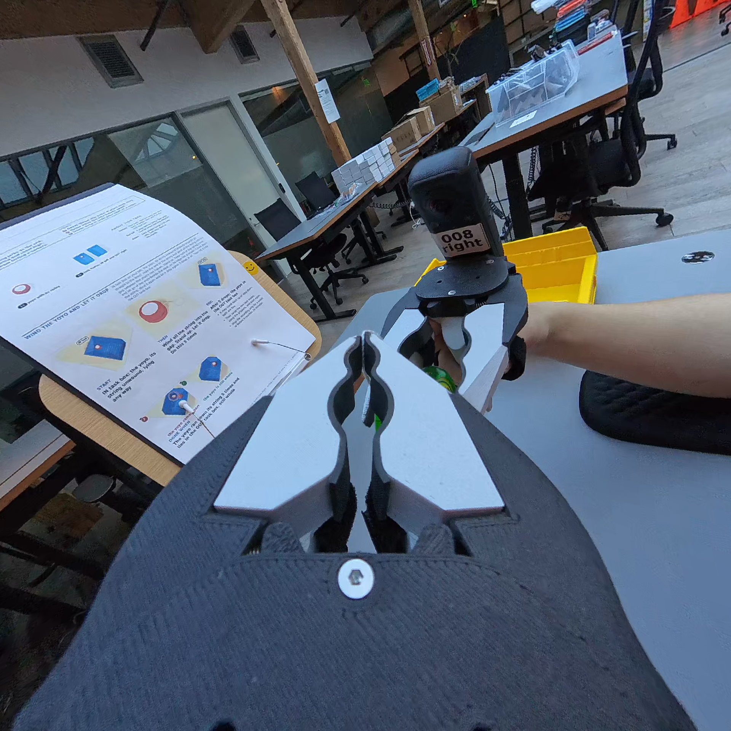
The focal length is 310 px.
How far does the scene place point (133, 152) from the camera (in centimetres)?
354.0

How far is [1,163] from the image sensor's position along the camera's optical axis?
9.041 ft

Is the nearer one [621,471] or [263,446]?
[263,446]

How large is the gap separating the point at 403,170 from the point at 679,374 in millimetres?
3882

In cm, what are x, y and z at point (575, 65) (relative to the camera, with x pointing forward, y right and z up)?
(144.6, 99.0, 141.5)

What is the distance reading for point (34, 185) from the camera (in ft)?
9.768

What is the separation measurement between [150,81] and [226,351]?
16.959 ft

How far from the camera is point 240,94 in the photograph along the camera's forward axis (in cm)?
460.7

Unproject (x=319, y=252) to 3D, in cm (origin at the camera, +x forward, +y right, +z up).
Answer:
(305.7, -46.1, 112.1)

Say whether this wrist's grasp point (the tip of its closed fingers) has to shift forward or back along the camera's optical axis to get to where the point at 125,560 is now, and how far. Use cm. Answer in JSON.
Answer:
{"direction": "back", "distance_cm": 9.6}

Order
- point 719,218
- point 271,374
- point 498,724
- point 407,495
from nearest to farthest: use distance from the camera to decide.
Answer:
point 498,724 → point 407,495 → point 271,374 → point 719,218

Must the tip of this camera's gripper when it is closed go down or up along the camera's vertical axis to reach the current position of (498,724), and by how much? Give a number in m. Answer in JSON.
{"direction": "down", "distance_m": 0.058}

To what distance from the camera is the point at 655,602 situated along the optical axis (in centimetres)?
24.6

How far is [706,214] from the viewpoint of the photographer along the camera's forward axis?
5.401 ft

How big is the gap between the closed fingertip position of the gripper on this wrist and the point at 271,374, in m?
0.374

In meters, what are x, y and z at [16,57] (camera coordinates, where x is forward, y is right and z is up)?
(2.788, -3.172, 2.798)

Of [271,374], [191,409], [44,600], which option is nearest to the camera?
[191,409]

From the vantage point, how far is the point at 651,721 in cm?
3.9

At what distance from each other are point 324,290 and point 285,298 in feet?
10.313

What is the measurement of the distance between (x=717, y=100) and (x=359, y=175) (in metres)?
3.131

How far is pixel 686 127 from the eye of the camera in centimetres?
252.3

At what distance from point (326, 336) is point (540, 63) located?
206.3cm

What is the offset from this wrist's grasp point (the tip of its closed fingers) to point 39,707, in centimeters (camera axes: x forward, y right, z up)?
(-11.1, -4.3, -6.1)

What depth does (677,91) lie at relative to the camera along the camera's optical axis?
127.35 inches

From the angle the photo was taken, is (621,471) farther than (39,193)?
No

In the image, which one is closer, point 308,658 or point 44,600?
point 308,658

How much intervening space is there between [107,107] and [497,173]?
431.9 cm
